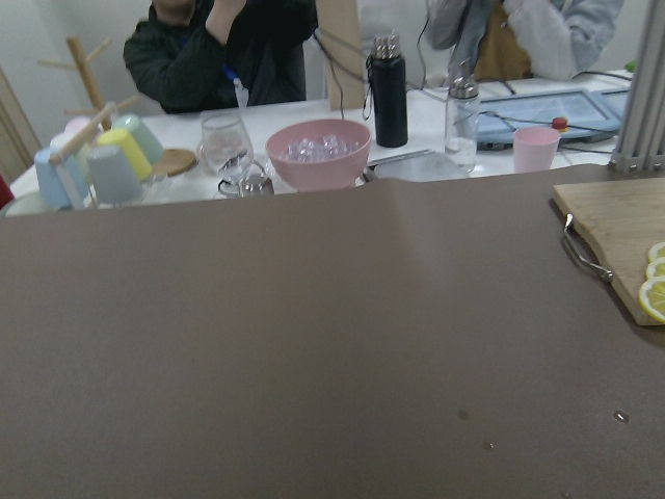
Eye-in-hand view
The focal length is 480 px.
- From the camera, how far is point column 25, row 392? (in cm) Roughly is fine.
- Point column 25, row 392 sits about 47 cm away.
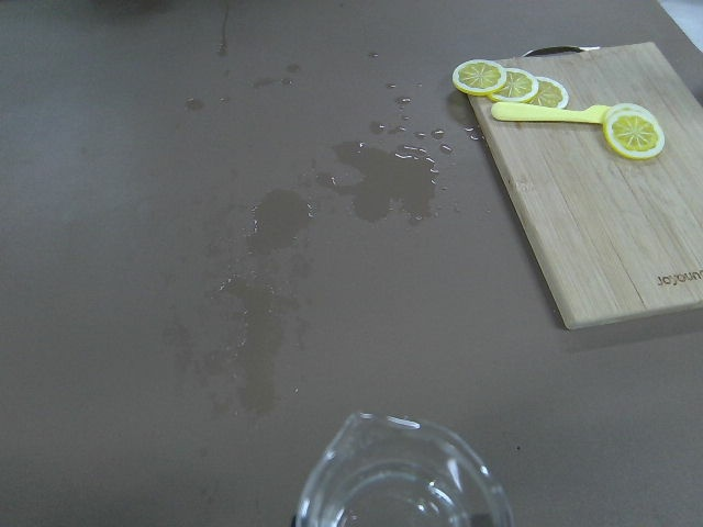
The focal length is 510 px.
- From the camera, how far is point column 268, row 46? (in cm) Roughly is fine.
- Point column 268, row 46 sits about 63 cm away.
